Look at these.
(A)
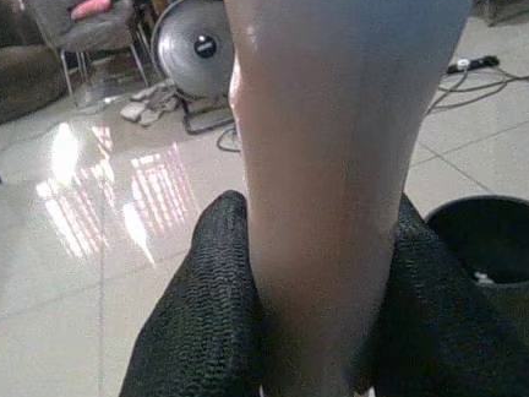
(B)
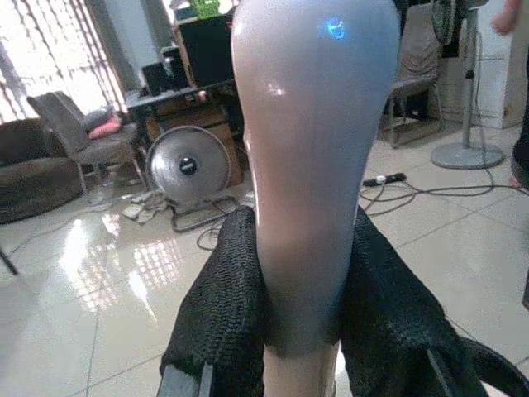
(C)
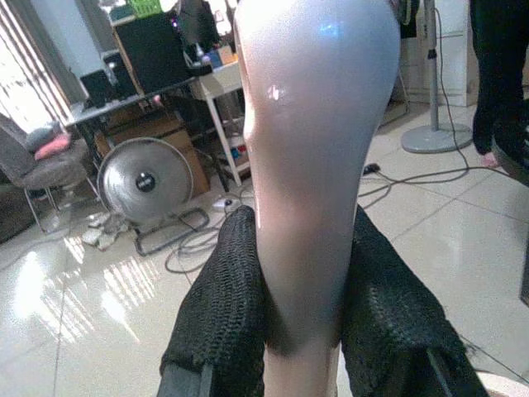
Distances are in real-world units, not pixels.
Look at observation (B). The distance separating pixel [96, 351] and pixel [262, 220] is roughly 1.292 m.
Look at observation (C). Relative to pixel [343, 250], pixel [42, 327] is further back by 1.251 m.
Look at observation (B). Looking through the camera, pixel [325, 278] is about 0.065 m away.
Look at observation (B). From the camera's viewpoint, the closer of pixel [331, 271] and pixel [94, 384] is pixel [331, 271].
